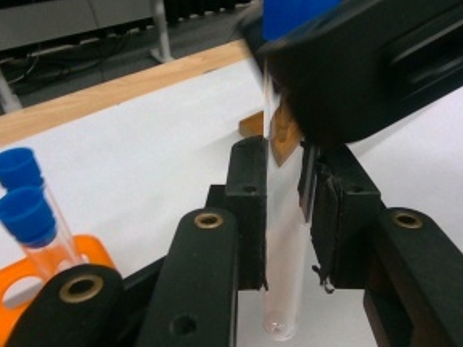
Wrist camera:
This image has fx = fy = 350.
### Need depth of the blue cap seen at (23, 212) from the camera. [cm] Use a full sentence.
Seen from the camera, the blue cap seen at (23, 212) lies at a depth of 12.1 centimeters.

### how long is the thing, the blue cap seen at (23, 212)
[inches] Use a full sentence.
Along its longest axis, the blue cap seen at (23, 212) measures 0.9 inches.

